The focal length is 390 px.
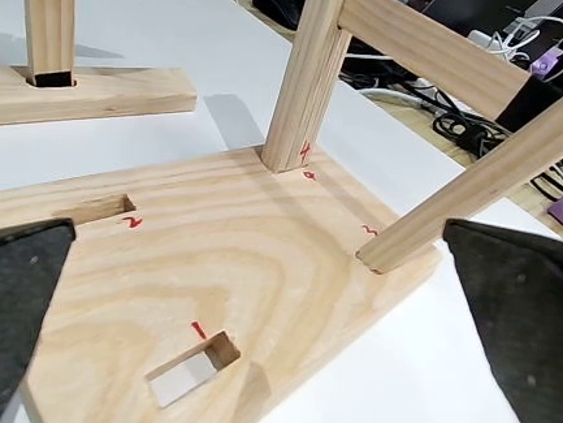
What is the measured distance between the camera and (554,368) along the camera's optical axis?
6.4 centimetres

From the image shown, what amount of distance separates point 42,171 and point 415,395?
23.8 centimetres

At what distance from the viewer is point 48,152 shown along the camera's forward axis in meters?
0.233

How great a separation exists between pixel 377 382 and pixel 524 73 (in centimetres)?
16.0

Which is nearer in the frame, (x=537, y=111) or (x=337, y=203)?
(x=537, y=111)

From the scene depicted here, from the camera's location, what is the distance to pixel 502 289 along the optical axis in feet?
0.250

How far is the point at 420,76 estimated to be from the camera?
206mm

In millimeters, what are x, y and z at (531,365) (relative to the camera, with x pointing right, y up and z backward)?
(42, -26, -69)

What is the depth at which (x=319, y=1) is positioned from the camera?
220mm

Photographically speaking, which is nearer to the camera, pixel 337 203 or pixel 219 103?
pixel 337 203

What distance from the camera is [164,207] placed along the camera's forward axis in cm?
20.2

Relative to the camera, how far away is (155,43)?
39.7 centimetres

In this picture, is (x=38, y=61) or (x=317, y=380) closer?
(x=317, y=380)

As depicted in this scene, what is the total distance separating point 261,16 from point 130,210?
56.4 cm

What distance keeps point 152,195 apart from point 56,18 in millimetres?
125

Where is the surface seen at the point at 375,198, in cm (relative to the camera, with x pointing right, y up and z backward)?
(6.7, 0.9, -28.6)

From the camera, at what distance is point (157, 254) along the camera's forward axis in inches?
7.08

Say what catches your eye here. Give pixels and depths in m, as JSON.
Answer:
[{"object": "pale wooden slotted seat board", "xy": [285, 273], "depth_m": 0.201}]
